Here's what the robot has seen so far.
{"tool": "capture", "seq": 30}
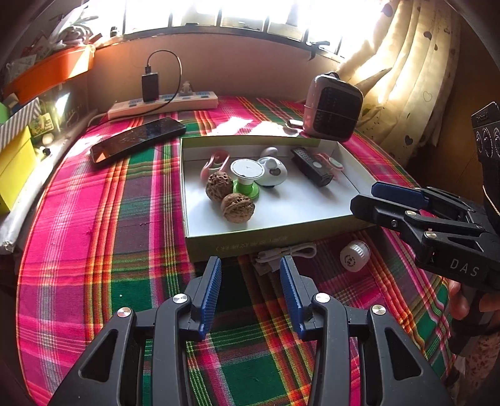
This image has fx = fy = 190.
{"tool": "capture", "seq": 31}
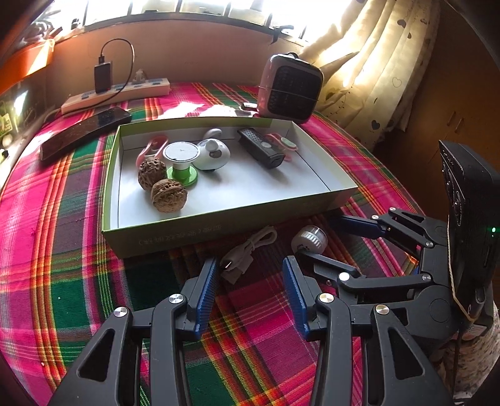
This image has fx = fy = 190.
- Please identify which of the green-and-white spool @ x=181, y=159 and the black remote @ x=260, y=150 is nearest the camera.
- The green-and-white spool.
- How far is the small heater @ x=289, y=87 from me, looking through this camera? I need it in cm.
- 28.3 cm.
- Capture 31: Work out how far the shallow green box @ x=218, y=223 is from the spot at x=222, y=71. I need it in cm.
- 54.1 cm.
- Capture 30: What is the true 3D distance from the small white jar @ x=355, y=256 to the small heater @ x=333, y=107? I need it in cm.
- 28.5 cm.
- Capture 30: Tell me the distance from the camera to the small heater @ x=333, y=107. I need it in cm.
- 29.8 cm.
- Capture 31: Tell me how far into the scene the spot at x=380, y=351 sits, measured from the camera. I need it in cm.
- 4.2 cm.
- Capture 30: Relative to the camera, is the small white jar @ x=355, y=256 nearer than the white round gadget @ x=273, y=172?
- Yes.
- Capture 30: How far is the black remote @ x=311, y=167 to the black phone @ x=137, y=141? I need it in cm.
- 24.9 cm.
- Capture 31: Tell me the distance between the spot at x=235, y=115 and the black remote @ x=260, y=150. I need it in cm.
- 14.7 cm.
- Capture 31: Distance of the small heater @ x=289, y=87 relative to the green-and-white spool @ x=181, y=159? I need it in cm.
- 25.5 cm.
